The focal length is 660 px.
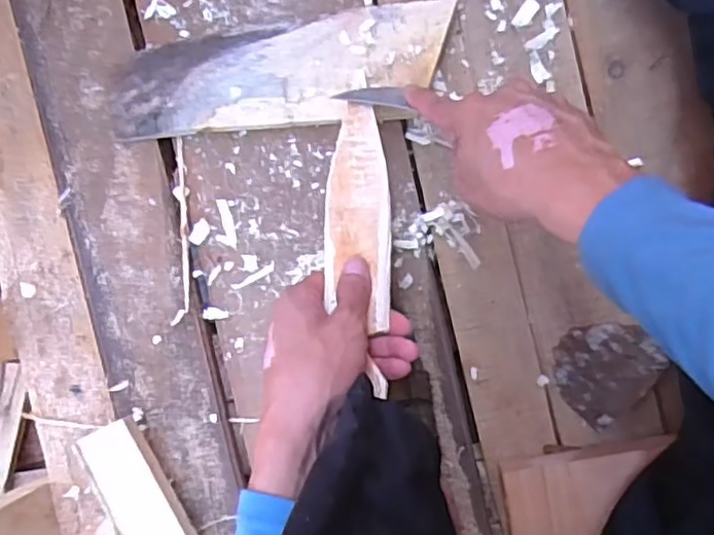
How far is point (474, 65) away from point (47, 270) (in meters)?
0.398

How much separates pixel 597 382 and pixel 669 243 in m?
0.246

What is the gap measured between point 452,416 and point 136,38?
16.16 inches

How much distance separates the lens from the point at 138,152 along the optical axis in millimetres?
560

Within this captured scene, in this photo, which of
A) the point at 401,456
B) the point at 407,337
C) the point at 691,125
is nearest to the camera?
the point at 401,456

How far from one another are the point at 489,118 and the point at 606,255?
113 mm

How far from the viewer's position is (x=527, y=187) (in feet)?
1.174

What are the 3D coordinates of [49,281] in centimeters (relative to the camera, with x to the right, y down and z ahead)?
(-26.0, 1.2, 56.9)

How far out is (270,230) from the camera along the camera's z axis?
1.815 ft

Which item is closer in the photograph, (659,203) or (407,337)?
(659,203)

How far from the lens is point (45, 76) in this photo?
0.567m

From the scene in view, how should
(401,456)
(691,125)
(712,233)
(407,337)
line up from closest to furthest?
(712,233) < (401,456) < (407,337) < (691,125)

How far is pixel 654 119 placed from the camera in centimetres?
53.1

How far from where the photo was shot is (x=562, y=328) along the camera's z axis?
53.4 cm

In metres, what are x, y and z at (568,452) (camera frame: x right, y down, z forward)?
(0.173, 0.151, 0.525)

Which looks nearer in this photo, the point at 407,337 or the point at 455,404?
the point at 407,337

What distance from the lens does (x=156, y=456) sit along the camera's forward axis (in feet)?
1.815

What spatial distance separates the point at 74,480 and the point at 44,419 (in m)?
0.059

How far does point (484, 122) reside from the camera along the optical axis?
389 mm

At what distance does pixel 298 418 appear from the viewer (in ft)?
1.227

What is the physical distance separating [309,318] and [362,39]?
0.242 m

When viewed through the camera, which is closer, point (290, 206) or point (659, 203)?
point (659, 203)

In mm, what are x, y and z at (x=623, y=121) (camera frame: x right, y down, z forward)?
(218, -119, 534)
